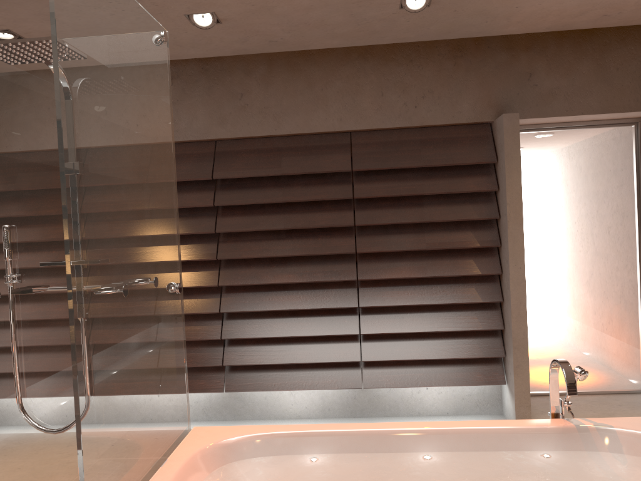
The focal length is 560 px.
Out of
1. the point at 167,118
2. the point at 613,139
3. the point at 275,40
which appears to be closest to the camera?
the point at 167,118

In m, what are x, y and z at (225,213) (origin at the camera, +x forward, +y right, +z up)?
(3.97, -0.68, 0.19)

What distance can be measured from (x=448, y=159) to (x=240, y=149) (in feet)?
4.82

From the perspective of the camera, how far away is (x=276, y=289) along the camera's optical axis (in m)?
3.97

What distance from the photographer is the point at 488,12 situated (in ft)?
10.3

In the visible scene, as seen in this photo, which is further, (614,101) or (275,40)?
(614,101)

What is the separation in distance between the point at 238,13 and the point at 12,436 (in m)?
2.34

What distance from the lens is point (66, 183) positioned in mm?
1491

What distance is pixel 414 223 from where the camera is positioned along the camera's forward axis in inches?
154

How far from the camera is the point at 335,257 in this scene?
394 cm

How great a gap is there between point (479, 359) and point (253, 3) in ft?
8.90

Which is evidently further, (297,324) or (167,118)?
(297,324)

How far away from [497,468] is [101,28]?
2.04 meters

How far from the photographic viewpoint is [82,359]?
1.53 m

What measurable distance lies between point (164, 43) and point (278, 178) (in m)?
1.73

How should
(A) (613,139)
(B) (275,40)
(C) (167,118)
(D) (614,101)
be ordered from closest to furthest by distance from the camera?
(C) (167,118), (B) (275,40), (D) (614,101), (A) (613,139)

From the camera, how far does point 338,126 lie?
3.90 meters

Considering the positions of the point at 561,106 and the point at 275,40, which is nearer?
the point at 275,40

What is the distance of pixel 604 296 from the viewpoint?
4067mm

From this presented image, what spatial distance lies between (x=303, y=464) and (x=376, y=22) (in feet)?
7.90

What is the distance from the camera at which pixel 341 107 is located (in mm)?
3891

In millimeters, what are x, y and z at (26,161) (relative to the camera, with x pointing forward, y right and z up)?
(2415, -1279, 342)

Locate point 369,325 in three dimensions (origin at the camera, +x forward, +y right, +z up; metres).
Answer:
(3.87, 0.34, -0.60)
